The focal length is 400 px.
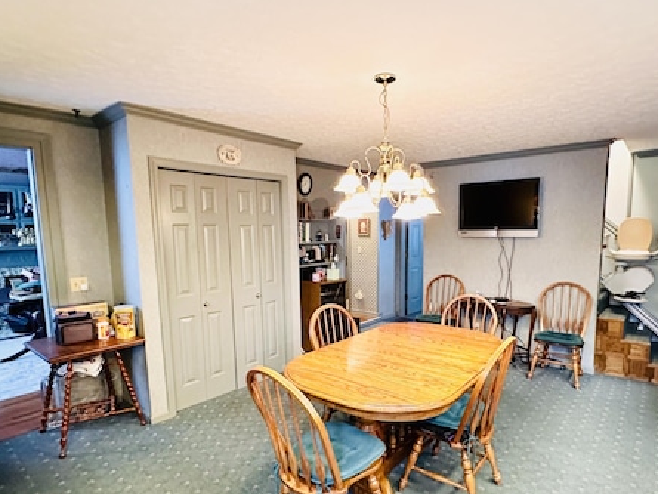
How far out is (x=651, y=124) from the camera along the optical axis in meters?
3.14

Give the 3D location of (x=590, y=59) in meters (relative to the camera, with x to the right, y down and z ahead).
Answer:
(1.35, -0.95, 2.00)

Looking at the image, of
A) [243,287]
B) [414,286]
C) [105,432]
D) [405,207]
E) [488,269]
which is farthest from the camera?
[414,286]

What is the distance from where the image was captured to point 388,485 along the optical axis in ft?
6.28

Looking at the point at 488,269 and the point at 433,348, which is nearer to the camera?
the point at 433,348

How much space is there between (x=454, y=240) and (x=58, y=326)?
3.91 meters

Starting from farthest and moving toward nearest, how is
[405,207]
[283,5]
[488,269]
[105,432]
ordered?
[488,269] > [105,432] > [405,207] > [283,5]

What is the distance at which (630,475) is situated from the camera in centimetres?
215

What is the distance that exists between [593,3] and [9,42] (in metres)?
2.54

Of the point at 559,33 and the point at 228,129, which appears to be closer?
the point at 559,33

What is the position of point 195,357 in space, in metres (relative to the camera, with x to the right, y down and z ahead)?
(-1.11, 0.95, 3.48)

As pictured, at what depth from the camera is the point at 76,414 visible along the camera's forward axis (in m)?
3.22

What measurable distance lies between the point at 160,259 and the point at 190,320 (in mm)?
569

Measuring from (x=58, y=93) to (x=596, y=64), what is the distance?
126 inches

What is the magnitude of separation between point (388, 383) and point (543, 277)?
3.01 metres

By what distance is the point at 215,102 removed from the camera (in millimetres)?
2913

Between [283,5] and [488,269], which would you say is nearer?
[283,5]

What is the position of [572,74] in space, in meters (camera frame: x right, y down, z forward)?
(1.37, -0.96, 2.19)

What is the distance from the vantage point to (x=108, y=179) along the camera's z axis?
11.0ft

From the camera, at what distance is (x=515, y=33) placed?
1781 mm

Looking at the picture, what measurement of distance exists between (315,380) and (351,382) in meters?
0.18

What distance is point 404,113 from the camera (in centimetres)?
301

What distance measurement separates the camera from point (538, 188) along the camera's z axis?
408 cm
